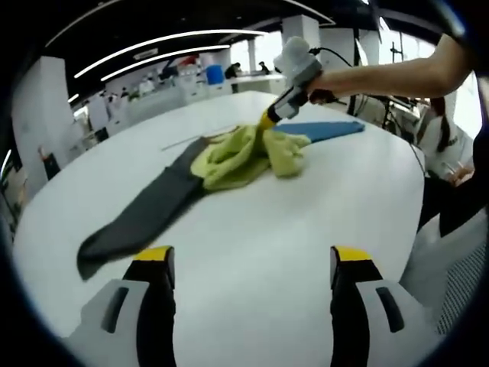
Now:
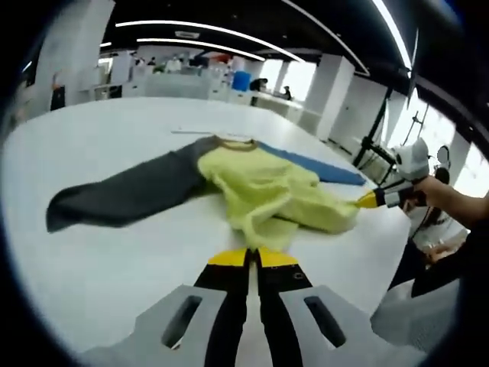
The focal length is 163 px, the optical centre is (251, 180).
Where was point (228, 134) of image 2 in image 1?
[214, 131]
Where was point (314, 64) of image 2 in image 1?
[278, 32]
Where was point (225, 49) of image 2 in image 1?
[187, 51]
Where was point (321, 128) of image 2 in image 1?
hidden
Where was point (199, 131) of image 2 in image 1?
[187, 138]
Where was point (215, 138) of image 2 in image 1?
[203, 139]
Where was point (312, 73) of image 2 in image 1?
[279, 40]
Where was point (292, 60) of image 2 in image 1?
[255, 36]
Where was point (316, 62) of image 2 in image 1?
[279, 29]
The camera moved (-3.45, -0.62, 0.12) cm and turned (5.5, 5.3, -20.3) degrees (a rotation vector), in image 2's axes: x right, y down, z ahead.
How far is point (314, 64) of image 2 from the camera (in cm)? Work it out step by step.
Same point in image 1: (278, 32)
Lens distortion: too large to triangulate
Depth by eye ≈ 395.1 cm
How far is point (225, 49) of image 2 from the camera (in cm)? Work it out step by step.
Same point in image 1: (187, 51)
Lens distortion: too large to triangulate
Depth by eye ≈ 446.2 cm
